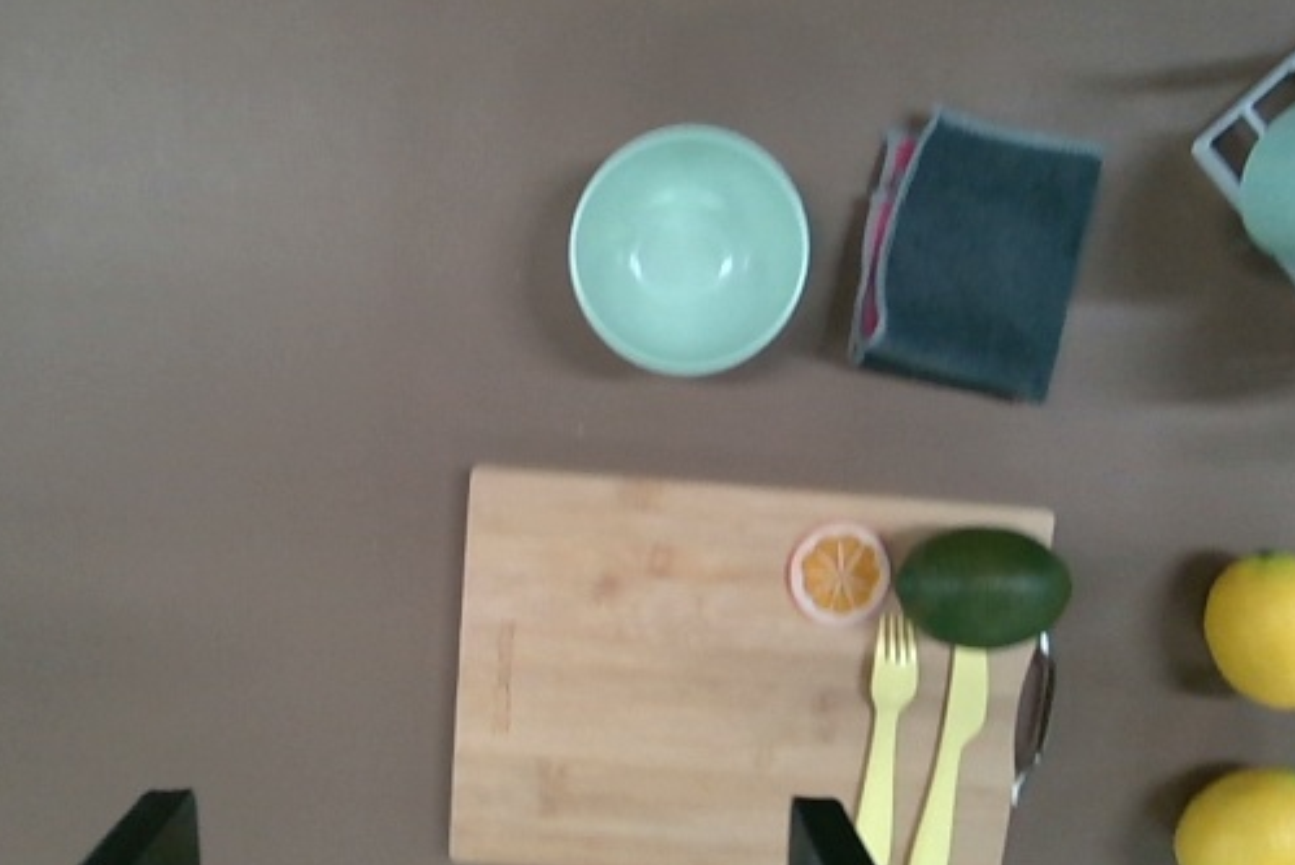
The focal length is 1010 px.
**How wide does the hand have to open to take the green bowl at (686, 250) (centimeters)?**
12.0 centimeters

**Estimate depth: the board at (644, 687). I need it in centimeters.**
57.8 centimeters

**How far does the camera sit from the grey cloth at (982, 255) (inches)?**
21.0 inches

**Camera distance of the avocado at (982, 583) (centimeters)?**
50.6 centimeters

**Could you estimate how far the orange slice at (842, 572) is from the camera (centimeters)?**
56.0 centimeters

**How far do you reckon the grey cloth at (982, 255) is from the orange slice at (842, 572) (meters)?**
0.187 meters

